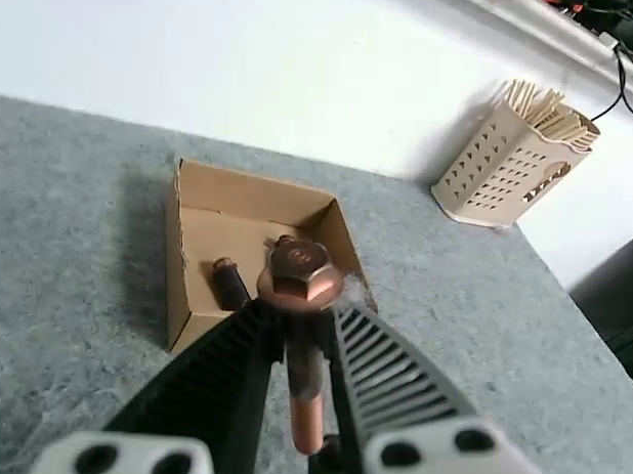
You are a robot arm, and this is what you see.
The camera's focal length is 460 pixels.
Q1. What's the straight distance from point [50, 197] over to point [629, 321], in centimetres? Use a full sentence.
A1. Between point [50, 197] and point [629, 321], the distance is 134.0 centimetres.

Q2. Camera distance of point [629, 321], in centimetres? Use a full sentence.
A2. The distance between the lens and point [629, 321] is 119.9 centimetres.

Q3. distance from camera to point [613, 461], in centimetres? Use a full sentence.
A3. In camera coordinates, point [613, 461] has a depth of 45.8 centimetres.

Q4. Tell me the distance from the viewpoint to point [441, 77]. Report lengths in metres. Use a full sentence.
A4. Point [441, 77] appears at a camera distance of 0.553 metres.

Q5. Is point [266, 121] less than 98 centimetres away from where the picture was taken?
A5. yes

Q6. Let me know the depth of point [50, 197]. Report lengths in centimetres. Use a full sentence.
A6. In camera coordinates, point [50, 197] has a depth of 35.6 centimetres.

